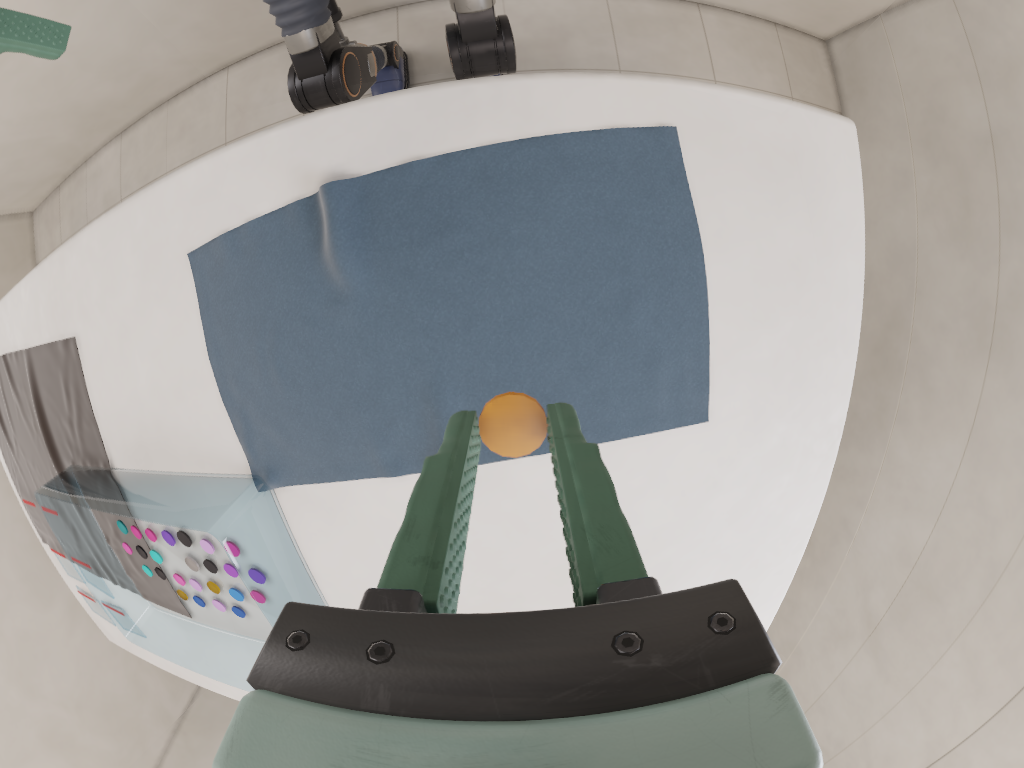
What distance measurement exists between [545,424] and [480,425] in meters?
0.03

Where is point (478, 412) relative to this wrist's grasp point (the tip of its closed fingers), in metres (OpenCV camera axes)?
(-0.030, 0.008, 0.187)

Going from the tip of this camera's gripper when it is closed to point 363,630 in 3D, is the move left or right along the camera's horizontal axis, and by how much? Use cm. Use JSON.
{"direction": "left", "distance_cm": 2.4}

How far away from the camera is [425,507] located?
0.10 metres

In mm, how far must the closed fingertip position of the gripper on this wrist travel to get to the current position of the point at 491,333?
174

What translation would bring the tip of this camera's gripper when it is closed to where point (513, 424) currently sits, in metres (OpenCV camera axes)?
(0.000, -0.001, -0.004)

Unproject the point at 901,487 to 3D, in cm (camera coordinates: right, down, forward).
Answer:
(123.9, 32.9, 80.7)

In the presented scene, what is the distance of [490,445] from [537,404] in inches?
1.06

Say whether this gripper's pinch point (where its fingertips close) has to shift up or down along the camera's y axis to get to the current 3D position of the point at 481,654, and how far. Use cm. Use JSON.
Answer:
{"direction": "down", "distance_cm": 2.2}

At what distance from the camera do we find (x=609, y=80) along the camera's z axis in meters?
0.26

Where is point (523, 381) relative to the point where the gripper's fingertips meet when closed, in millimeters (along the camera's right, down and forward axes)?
(9, -19, 177)

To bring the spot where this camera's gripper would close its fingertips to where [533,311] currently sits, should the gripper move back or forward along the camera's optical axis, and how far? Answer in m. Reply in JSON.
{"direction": "forward", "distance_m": 0.157}

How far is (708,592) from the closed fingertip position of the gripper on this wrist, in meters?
0.12

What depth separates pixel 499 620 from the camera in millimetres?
55

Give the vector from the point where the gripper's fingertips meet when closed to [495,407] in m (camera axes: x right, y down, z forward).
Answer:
(-0.007, -0.008, -0.006)

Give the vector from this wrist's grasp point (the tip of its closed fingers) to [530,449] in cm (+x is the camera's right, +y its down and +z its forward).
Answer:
(0.7, 1.1, 0.0)

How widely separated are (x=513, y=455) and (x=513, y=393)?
0.091ft

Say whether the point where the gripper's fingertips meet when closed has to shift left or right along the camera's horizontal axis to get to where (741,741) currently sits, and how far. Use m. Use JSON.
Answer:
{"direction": "right", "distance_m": 0.027}

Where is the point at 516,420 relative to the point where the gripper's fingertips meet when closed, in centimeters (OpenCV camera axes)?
(0.1, -0.2, -0.4)

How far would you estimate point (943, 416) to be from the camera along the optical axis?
0.65m
